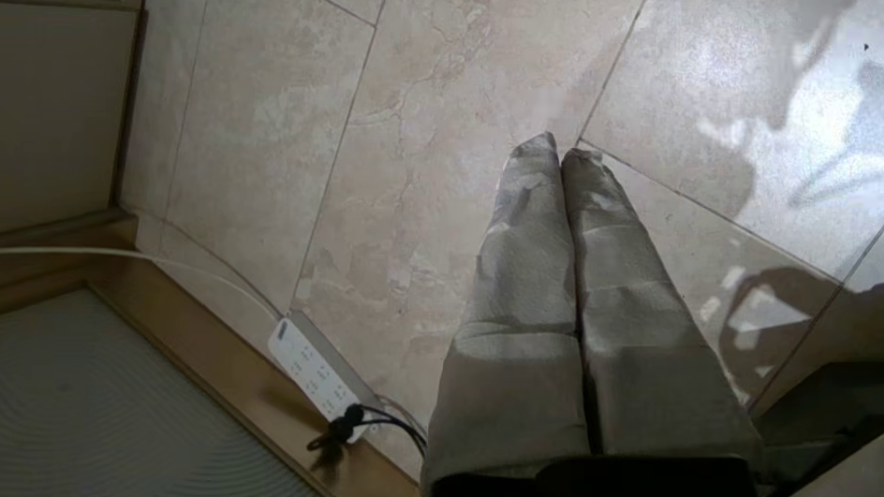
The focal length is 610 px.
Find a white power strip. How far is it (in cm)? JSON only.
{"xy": [292, 350], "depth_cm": 104.4}
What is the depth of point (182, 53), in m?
1.10
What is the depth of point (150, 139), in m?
1.19
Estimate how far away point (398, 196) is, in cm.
92.0
